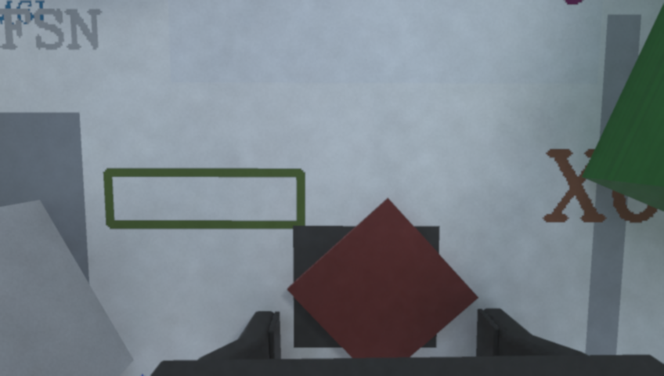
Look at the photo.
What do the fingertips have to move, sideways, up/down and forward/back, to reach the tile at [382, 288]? Right: 0.1 cm, up: 2.0 cm, back: 0.1 cm
